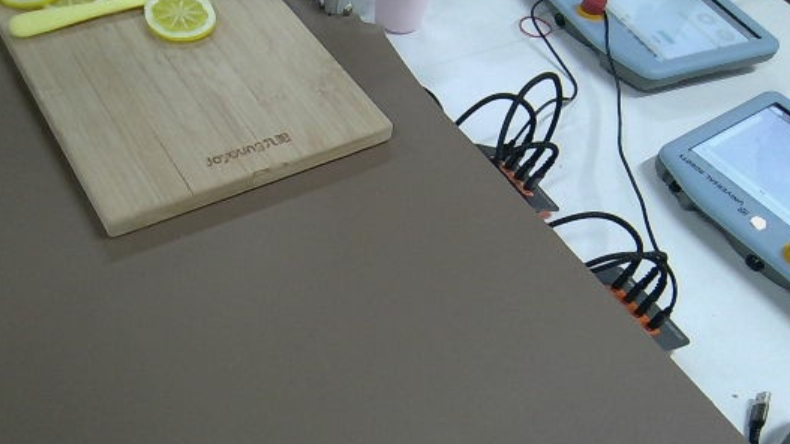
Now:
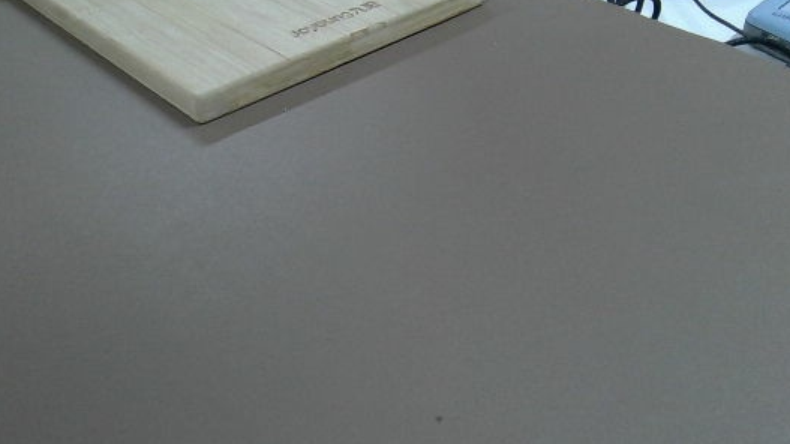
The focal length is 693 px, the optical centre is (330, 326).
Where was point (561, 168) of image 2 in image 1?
[365, 346]
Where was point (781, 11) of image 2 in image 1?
[689, 153]
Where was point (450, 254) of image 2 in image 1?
[249, 413]
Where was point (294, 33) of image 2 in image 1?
[208, 162]
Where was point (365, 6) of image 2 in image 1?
[277, 139]
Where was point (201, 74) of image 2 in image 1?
[119, 195]
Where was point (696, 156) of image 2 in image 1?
[470, 356]
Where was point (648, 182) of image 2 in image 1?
[421, 374]
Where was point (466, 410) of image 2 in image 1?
out of view
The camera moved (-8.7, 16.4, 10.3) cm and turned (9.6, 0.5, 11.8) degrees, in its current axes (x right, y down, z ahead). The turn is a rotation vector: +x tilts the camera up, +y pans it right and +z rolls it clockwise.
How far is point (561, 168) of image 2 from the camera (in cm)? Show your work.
Same point in image 1: (365, 346)
Lens distortion: small
Corrected for the turn = (365, 346) rotated by (-9.6, -0.5, -11.8) degrees = (375, 456)
Parallax in y = 456 - 168 = 288 px
Pixels from centre = 456 - 326 = 130 px
Depth = (focal length * move down - pixels from centre * move ahead) / parallax = (693 * 16.4 - 130 * 10.3) / 288 = (11365.2 - 1339) / 288 = 10026.2 / 288 = 34.8 cm
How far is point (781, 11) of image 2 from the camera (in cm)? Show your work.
Same point in image 1: (689, 153)
Lens distortion: small
Corrected for the turn = (689, 153) rotated by (-9.6, -0.5, -11.8) degrees = (639, 206)
Parallax in y = 206 - 11 = 195 px
Pixels from centre = 206 - 326 = -120 px
Depth = (focal length * move down - pixels from centre * move ahead) / parallax = (693 * 16.4 - (-120) * 10.3) / 195 = (11365.2 - (-1236)) / 195 = 12601.2 / 195 = 64.6 cm
